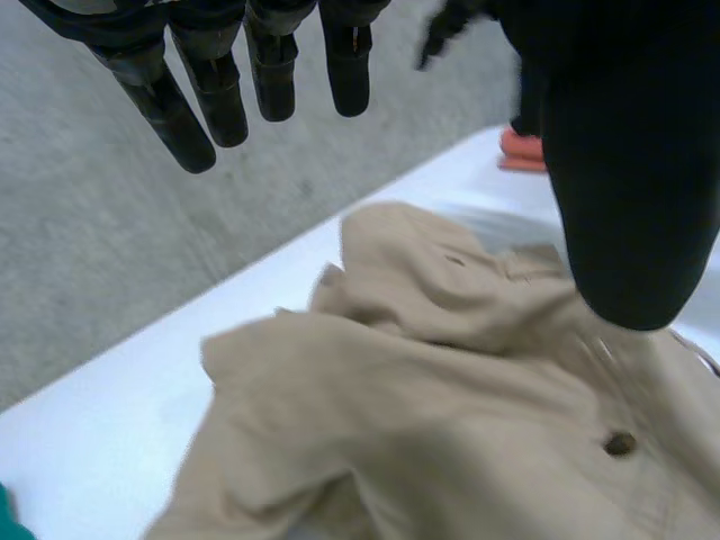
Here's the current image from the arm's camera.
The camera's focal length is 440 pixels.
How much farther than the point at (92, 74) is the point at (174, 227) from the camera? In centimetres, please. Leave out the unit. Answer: 11.3
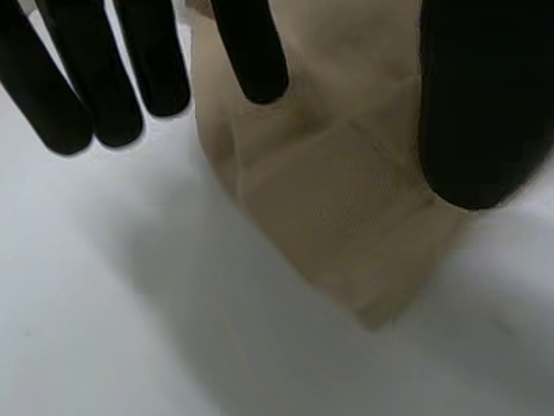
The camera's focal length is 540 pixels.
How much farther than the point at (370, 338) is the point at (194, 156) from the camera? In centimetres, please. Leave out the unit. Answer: 6.8
